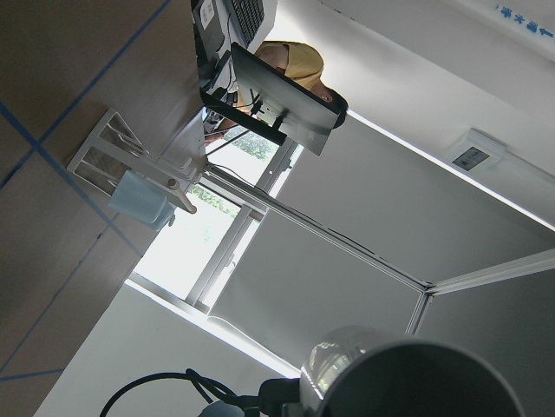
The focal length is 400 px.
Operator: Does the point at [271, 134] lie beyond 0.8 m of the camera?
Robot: yes
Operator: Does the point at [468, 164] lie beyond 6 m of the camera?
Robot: no
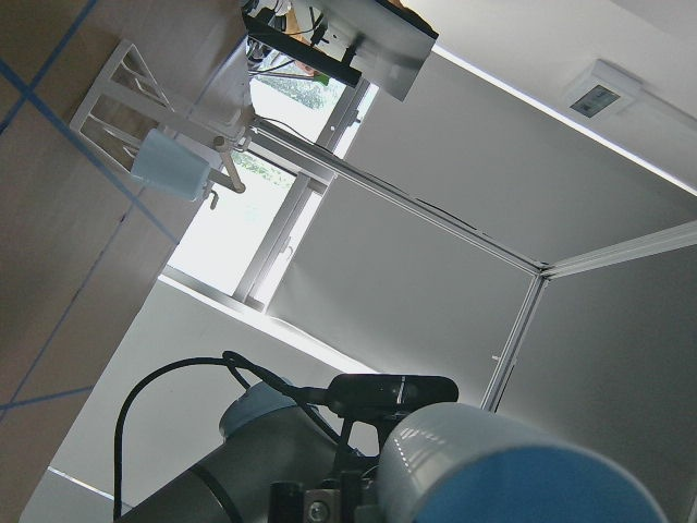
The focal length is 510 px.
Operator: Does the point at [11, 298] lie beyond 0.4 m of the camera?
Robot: yes
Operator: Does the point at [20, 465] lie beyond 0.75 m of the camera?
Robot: yes
